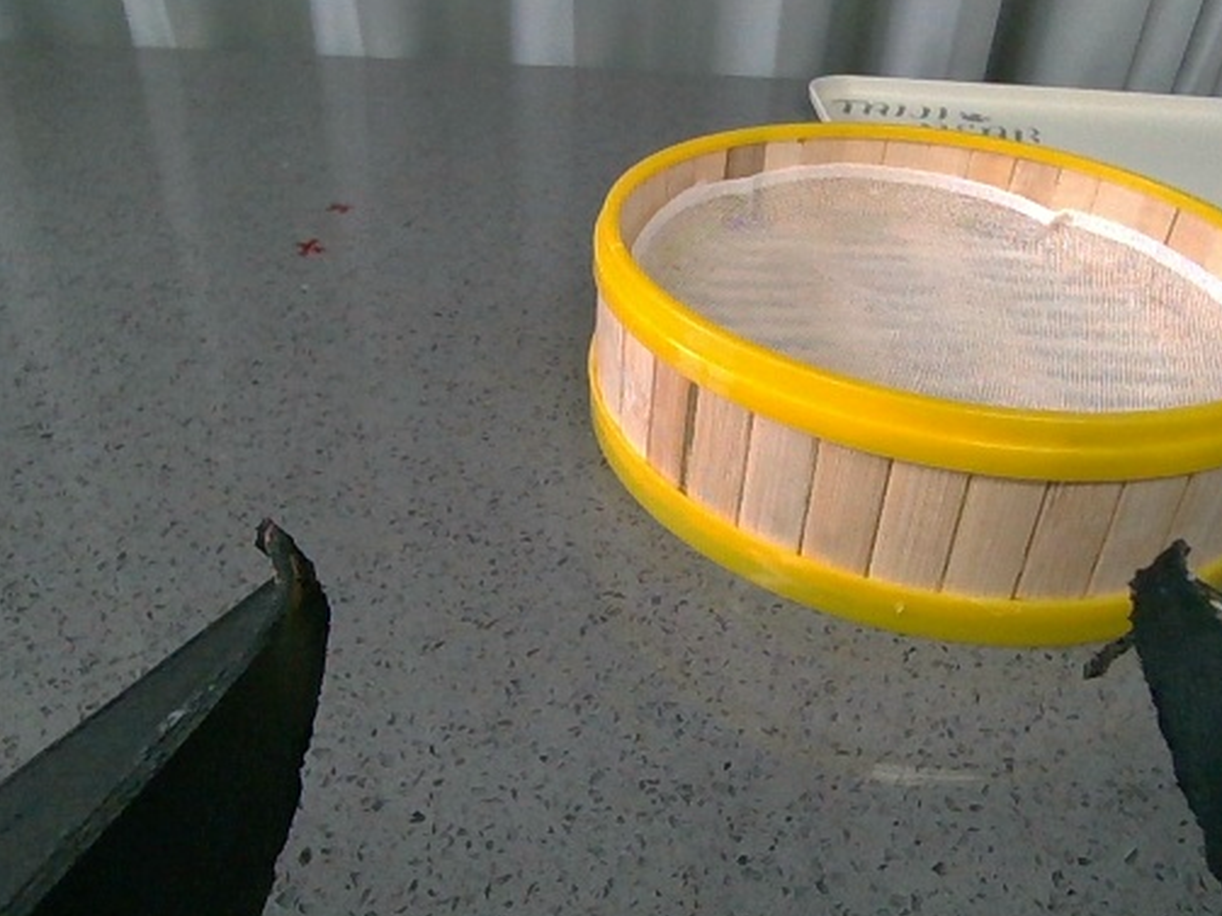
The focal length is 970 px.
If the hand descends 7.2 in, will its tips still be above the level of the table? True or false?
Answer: False.
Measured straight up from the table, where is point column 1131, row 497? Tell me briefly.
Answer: Its height is 1.8 in.
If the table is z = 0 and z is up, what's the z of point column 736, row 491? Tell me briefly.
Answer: It's 1.1 in up.
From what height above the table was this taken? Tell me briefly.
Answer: The camera is at 7.0 in.
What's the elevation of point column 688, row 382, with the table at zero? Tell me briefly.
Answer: Its height is 2.0 in.
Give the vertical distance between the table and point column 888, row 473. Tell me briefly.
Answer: It's 1.9 in up.
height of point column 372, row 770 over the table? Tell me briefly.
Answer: Its height is 0.0 in.
